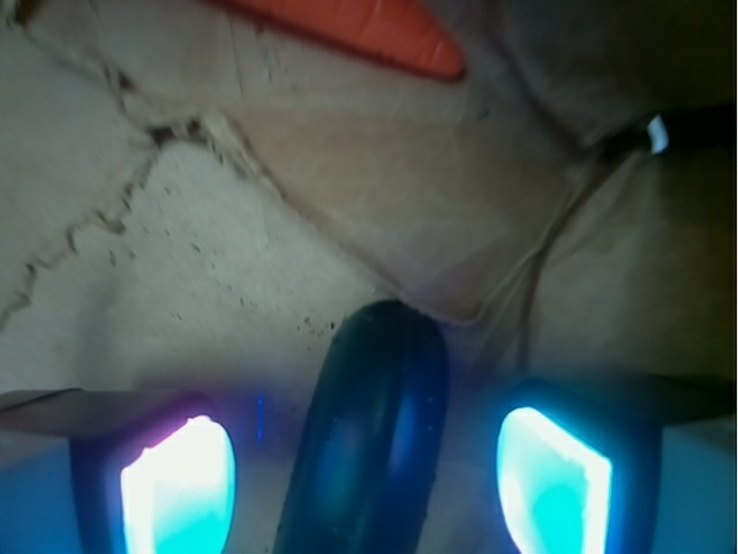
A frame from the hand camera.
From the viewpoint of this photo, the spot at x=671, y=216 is 2.7 inches away.
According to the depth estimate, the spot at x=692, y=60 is 2.3 inches from the camera.
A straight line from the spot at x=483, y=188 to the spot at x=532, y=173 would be 0.5 inches long.
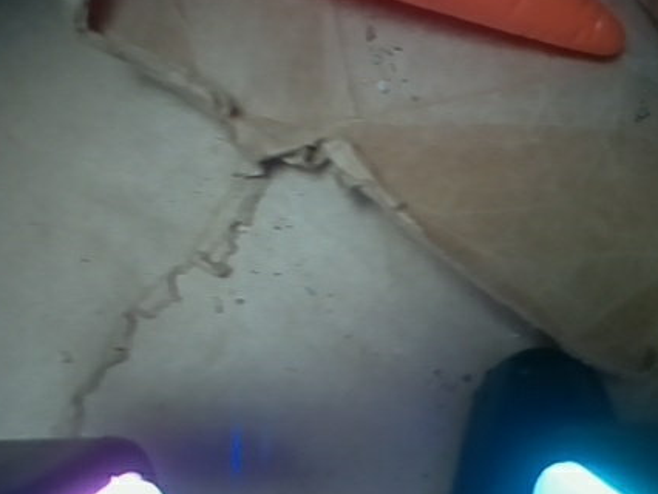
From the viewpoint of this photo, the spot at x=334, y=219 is 3.9 inches away.
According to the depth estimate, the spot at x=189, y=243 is 3.9 inches from the camera.
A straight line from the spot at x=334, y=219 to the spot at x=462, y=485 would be 2.1 inches long.
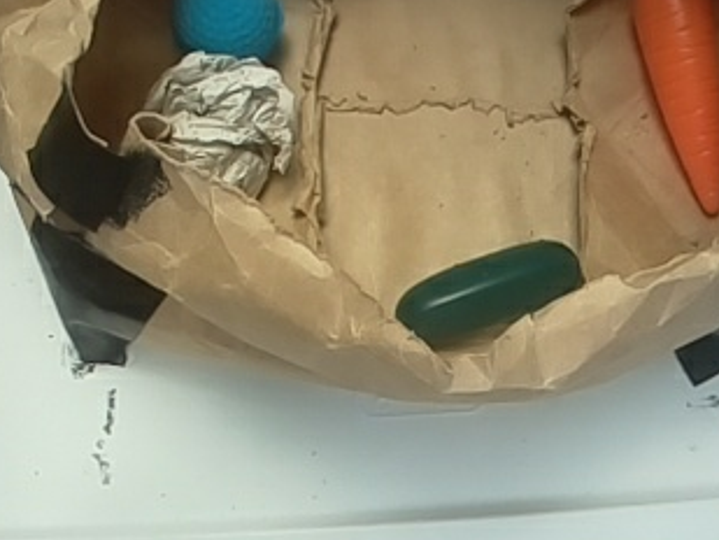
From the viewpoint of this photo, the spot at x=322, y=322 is 6.9 inches away.
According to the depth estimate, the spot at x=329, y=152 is 12.1 inches from the camera.
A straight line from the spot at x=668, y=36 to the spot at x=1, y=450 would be 11.9 inches long.
